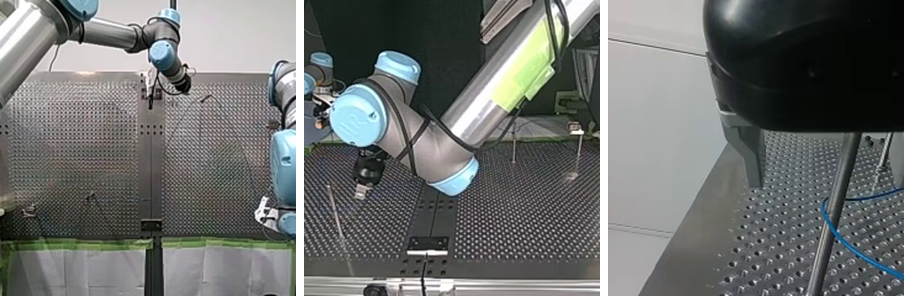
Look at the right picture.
(1) Report the point-to-point distance between the upright post seen at (x=834, y=203) and pixel (x=608, y=180). [m] Digits only.
Solution: 1.24
(2) How far is it from pixel (x=694, y=136) over to pixel (x=715, y=260)? [m] Digits only.
Solution: 0.94
(3) What distance is there between pixel (x=655, y=228) and pixel (x=686, y=120)? [m] Digits only.
Solution: 0.45
(4) I'd like the distance from the camera to the upright post seen at (x=834, y=203). [m] Digits only.
Solution: 0.26
(5) camera to pixel (x=655, y=228) distance pls
[m] Digits only.
Solution: 1.42
(6) Determine whether pixel (x=608, y=180) is positioned farther from the camera than pixel (x=858, y=257). Write 1 for yes and 0 for no.
Solution: 1
